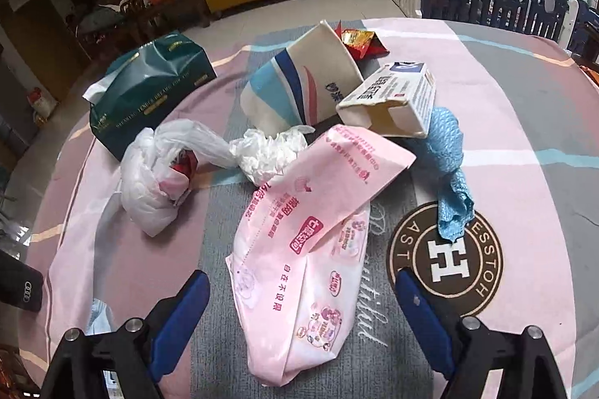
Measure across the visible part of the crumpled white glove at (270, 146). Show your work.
True size ≈ 5.0 cm
Endpoints: (239, 167), (300, 127)
Apparent size = √((300 − 239)² + (167 − 127)²) = 73 px
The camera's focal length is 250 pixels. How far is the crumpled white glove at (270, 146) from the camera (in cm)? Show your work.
Distance from the camera = focal length × true size / apparent size = 250 × 5.0 / 73 = 17.1 cm
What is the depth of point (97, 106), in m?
0.202
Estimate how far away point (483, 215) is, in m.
0.146
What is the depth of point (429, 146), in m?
0.143
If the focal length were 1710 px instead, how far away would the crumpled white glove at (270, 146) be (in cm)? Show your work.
Distance from the camera = focal length × true size / apparent size = 1710 × 5.0 / 73 = 117.1 cm
